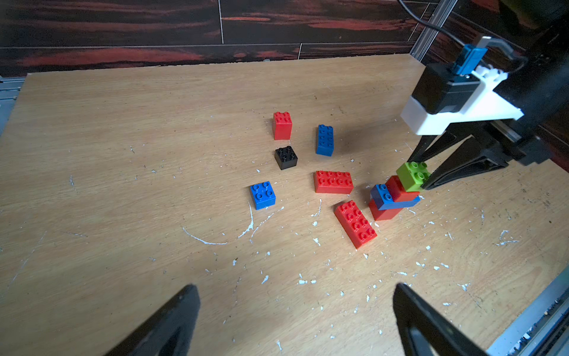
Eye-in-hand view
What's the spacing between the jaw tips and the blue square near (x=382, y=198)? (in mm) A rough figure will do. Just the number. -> 236
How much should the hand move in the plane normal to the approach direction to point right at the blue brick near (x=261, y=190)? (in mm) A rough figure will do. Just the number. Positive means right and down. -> (-44, 65)
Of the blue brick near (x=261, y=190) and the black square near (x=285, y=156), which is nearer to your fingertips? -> blue brick
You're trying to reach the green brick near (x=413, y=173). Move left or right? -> right
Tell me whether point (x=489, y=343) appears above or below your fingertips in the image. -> below
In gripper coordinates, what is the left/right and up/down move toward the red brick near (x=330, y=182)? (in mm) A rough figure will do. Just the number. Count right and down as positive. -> (68, 68)
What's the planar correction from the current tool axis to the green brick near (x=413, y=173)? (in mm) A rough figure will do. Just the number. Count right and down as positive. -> (157, 21)
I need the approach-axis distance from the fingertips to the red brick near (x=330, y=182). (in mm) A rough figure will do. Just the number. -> 234
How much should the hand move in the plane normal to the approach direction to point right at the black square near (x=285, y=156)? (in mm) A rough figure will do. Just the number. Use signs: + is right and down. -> (-8, 38)
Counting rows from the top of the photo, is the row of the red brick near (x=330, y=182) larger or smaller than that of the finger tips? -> smaller
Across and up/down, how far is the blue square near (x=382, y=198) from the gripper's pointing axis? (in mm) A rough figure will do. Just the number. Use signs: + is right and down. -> (133, 65)
